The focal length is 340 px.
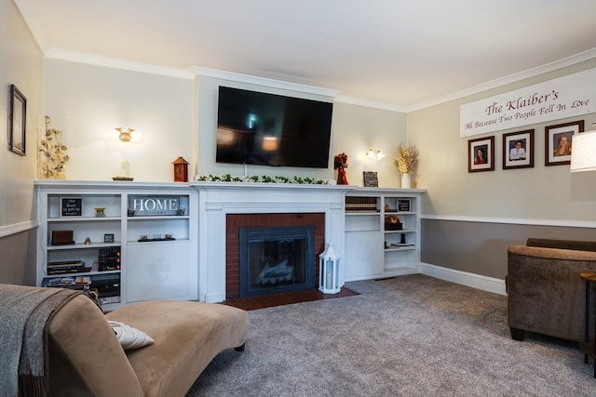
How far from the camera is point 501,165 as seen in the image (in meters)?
4.12

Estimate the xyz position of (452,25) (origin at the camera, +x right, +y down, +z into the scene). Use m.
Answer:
(1.30, -1.46, 2.84)

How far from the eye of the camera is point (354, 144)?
16.5 feet

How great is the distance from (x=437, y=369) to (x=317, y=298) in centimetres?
172

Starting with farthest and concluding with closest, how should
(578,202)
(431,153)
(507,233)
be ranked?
1. (431,153)
2. (507,233)
3. (578,202)

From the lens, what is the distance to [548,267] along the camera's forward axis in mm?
2553

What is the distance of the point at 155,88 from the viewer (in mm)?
3828

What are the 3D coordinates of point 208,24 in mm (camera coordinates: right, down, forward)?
(-767, -1487, 2873)

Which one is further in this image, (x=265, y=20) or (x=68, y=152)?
(x=68, y=152)

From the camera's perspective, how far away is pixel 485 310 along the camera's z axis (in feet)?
11.4

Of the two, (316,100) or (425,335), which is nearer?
(425,335)

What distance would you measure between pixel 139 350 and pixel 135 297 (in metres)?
2.16

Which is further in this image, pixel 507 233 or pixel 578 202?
pixel 507 233

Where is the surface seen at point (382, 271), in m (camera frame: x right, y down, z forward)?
(1.23, 1.07, 4.89)

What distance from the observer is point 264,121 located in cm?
405

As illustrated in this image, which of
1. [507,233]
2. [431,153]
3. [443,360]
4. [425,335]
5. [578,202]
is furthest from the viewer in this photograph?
[431,153]

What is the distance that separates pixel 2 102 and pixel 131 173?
60.2 inches

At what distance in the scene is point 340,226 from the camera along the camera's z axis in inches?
176

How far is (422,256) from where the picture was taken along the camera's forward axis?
517 centimetres

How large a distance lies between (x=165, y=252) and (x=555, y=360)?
353cm

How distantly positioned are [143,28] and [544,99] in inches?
163

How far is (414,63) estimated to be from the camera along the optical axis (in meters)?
3.64

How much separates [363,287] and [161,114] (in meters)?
3.24
